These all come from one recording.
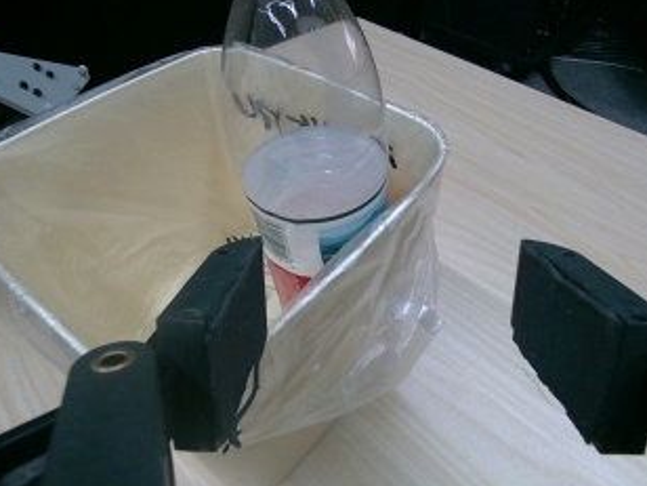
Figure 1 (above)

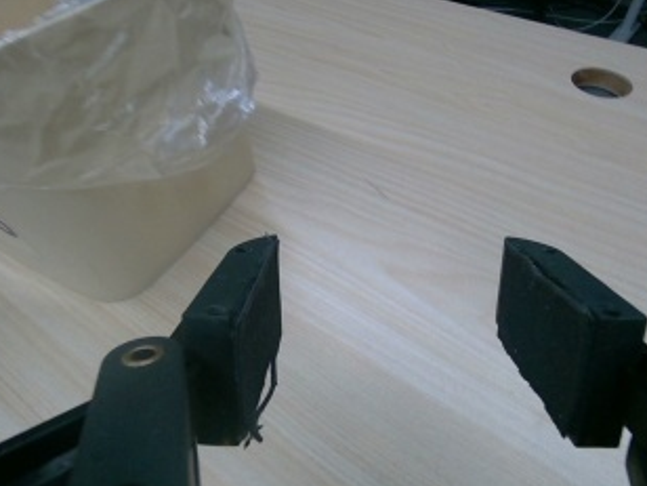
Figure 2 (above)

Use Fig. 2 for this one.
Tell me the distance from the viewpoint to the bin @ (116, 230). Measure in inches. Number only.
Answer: 8.9
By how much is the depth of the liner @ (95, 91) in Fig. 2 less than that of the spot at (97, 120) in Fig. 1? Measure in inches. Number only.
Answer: 1.8
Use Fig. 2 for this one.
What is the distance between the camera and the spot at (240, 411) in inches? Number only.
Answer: 2.9
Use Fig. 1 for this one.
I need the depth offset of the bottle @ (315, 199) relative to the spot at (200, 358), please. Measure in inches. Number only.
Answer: 4.1
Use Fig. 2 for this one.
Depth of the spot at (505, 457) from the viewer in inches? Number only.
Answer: 7.5
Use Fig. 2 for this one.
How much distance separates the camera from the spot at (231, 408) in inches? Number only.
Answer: 2.9
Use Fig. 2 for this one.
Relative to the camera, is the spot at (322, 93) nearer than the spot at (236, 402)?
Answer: No
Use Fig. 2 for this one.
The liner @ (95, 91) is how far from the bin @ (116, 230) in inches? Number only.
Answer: 2.8
